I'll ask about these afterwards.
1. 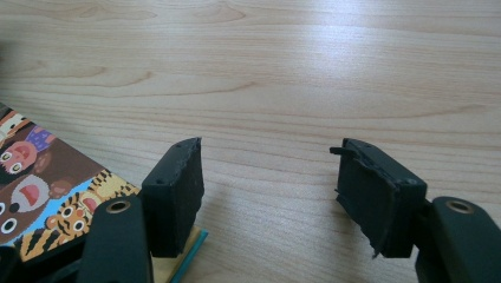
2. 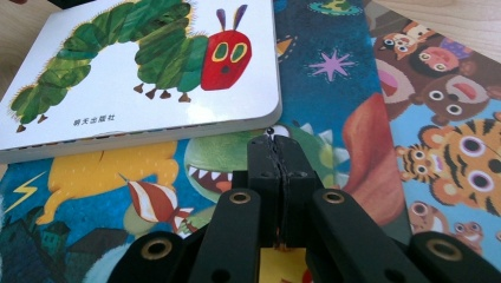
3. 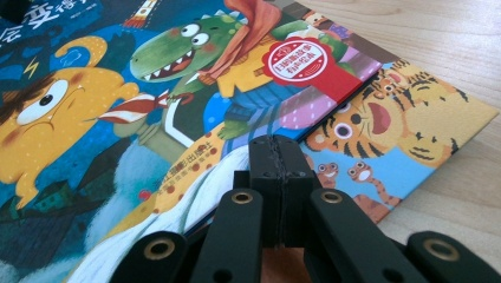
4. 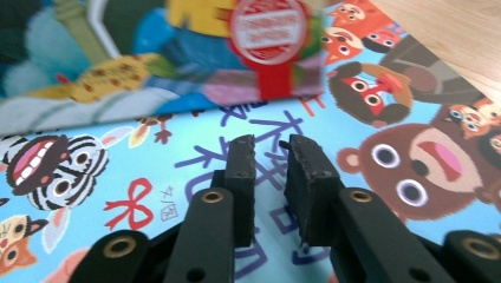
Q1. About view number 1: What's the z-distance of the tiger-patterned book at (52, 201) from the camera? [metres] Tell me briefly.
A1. About 0.099 metres from the camera.

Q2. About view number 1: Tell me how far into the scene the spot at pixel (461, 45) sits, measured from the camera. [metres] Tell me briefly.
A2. It's roughly 0.145 metres from the lens.

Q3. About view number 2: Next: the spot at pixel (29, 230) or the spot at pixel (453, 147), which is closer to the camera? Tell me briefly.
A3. That's the spot at pixel (453, 147).

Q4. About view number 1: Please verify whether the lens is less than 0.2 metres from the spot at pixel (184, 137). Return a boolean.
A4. True

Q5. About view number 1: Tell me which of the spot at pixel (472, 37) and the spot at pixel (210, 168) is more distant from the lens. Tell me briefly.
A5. The spot at pixel (472, 37), by depth.

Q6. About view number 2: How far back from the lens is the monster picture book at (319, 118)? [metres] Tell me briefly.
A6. About 0.121 metres from the camera.

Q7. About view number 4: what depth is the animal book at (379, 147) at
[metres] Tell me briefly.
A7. Close to 0.117 metres.

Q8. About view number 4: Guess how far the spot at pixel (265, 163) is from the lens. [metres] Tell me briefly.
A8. 0.117 metres.

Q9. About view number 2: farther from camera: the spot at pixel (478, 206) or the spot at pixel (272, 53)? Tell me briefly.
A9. the spot at pixel (272, 53)

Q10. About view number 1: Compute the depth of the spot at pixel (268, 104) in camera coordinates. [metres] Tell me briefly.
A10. Looks like 0.138 metres.

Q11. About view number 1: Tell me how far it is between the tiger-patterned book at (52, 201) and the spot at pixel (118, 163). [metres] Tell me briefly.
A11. Estimated: 0.034 metres.

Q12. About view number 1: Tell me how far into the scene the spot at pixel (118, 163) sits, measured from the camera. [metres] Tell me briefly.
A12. Looks like 0.129 metres.

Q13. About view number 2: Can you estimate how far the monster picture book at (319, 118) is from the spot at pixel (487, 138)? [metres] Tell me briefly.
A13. Somewhere around 0.069 metres.

